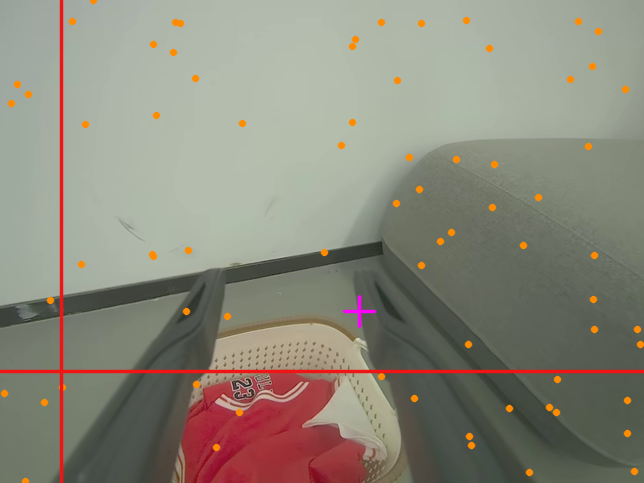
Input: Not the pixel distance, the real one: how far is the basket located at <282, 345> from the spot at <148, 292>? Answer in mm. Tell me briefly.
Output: Somewhere around 315 mm.
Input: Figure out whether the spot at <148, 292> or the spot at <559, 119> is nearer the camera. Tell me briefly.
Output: That would be the spot at <148, 292>.
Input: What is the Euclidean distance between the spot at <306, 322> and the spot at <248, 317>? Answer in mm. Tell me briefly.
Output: ~211 mm
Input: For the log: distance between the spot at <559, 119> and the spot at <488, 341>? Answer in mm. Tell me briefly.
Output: ~656 mm
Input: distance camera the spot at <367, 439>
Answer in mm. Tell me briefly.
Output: About 383 mm from the camera.
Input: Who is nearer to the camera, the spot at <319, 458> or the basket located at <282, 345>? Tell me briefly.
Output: The spot at <319, 458> is closer.
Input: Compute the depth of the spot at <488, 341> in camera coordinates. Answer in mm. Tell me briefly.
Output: Close to 558 mm.
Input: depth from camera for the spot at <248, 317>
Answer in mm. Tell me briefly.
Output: 645 mm.
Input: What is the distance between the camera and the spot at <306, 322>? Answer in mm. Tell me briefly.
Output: Maybe 475 mm.
